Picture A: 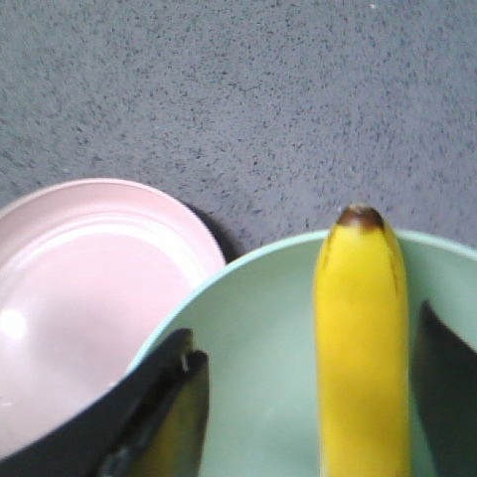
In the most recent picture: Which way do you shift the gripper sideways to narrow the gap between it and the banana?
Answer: Right
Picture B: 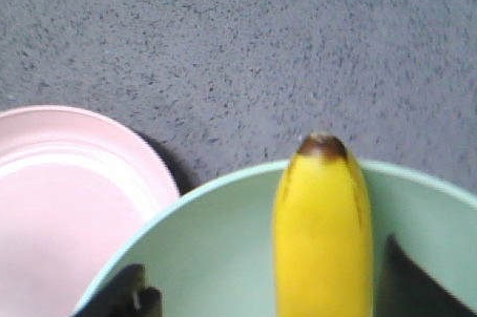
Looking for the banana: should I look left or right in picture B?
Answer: Right
